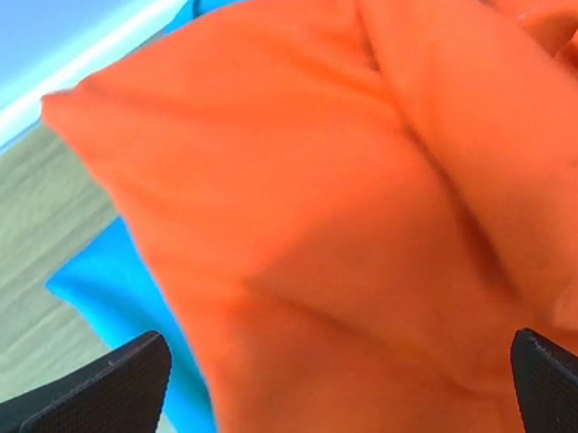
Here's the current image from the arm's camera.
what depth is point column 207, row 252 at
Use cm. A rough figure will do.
Roughly 18 cm

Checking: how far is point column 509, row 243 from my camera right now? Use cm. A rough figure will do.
Roughly 15 cm

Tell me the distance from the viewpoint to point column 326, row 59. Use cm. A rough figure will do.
Roughly 18 cm

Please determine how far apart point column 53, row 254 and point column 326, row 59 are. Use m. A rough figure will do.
Roughly 0.14 m

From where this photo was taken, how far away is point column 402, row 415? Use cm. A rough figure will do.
Roughly 17 cm

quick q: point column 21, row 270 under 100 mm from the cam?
Nope

